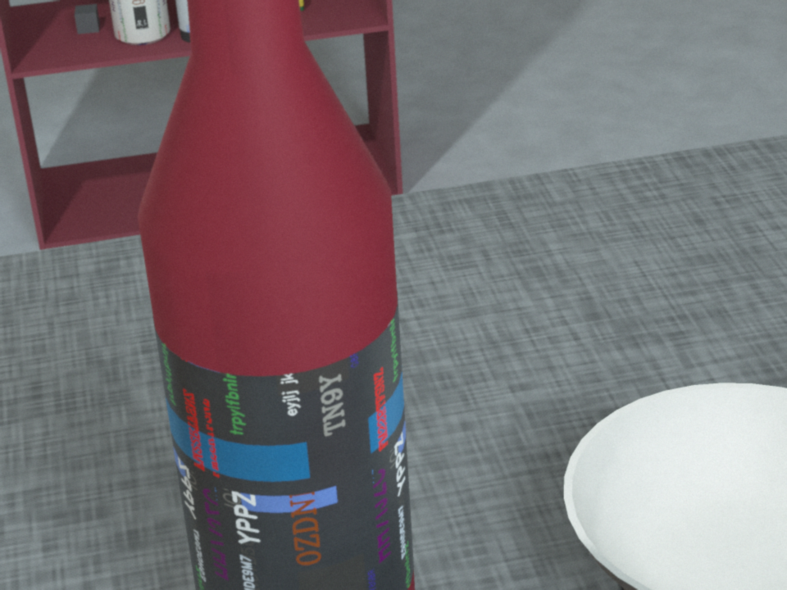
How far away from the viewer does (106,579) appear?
64.3 centimetres

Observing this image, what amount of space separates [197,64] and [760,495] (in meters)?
0.309

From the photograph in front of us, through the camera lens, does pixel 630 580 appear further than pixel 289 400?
Yes

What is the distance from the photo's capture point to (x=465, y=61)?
8.955ft

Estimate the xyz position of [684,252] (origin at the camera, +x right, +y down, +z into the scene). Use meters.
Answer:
(0.141, -0.020, 0.816)

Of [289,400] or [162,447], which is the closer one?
[289,400]

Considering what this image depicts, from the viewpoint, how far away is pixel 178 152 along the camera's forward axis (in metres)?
0.476

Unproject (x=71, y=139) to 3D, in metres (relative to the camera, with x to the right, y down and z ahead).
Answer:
(-0.491, -0.237, 2.572)

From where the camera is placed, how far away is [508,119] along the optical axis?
8.380 ft

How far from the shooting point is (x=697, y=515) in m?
0.650

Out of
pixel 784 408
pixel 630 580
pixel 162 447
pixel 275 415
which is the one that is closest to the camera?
pixel 275 415

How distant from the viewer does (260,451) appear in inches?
19.97

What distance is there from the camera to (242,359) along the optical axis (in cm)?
48.9

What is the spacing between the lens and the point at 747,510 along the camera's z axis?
65.1cm

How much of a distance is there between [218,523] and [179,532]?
137 millimetres

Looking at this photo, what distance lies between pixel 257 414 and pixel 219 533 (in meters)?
0.055

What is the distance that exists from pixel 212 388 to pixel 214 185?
6.5 cm

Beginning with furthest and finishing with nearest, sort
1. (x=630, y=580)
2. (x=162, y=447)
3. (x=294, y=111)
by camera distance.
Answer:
(x=162, y=447), (x=630, y=580), (x=294, y=111)

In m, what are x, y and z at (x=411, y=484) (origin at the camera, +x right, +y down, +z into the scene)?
(0.007, 0.077, 0.681)

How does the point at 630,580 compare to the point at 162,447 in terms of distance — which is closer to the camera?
the point at 630,580

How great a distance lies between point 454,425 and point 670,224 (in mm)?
192

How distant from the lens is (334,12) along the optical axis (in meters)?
2.268

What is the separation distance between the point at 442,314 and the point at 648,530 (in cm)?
17.7
